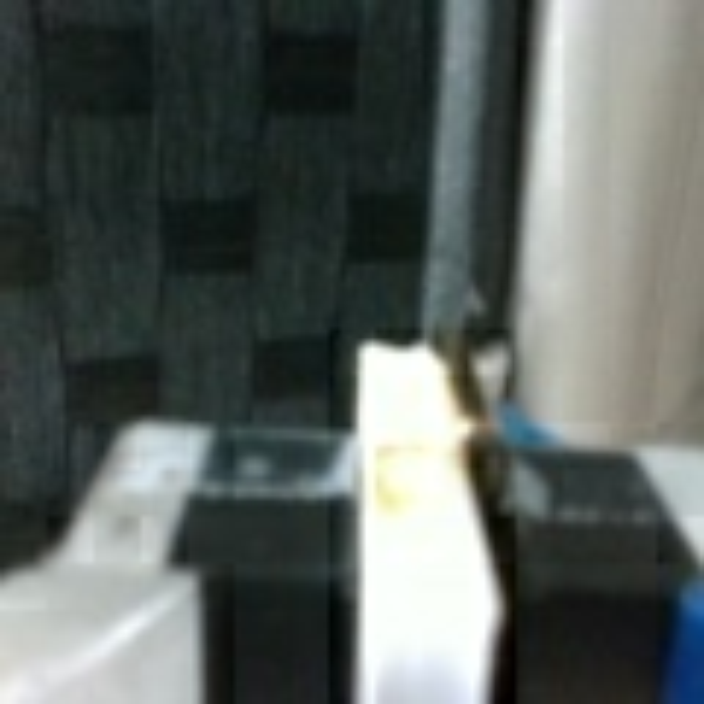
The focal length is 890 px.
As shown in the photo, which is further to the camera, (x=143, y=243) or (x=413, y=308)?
(x=413, y=308)

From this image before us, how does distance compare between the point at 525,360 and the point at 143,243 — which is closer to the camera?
the point at 525,360

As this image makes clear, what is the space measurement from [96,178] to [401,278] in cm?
12.5

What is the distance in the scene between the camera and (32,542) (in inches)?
14.15

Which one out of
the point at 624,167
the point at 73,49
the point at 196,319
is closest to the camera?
the point at 624,167

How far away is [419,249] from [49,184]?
141mm

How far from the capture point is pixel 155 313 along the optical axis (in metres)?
0.335

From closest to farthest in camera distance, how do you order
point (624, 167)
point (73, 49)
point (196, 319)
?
point (624, 167) → point (73, 49) → point (196, 319)

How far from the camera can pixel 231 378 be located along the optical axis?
35.9cm

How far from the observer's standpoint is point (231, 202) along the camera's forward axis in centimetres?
32.6

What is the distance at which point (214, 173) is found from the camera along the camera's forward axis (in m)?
0.318

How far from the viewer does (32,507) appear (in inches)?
13.91

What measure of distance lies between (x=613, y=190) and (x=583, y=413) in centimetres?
6.5

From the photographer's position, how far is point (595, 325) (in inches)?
10.06

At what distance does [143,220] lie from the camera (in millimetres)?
316

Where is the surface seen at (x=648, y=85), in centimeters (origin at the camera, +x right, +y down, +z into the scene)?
(7.0, -7.8, 23.6)

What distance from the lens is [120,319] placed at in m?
0.331

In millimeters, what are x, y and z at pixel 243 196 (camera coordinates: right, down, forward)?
(-50, -67, 326)

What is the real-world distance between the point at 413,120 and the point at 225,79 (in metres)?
0.072

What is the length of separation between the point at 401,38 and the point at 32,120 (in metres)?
0.130

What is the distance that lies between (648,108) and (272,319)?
0.170m

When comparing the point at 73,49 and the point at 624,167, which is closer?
the point at 624,167

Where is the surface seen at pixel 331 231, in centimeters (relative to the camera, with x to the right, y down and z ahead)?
(-1.9, -5.8, 34.5)
